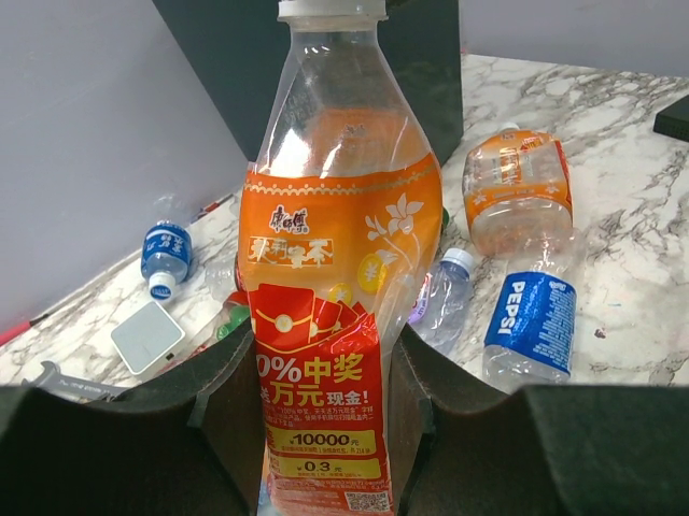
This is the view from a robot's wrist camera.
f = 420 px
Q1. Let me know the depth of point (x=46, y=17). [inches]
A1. 20.1 in

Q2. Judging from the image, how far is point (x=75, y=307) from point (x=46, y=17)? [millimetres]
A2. 386 mm

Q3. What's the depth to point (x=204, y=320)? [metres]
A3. 0.520 m

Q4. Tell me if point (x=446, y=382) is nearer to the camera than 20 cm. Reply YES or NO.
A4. YES

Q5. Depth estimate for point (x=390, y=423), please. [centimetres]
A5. 10.0 cm

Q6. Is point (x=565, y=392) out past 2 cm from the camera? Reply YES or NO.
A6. YES

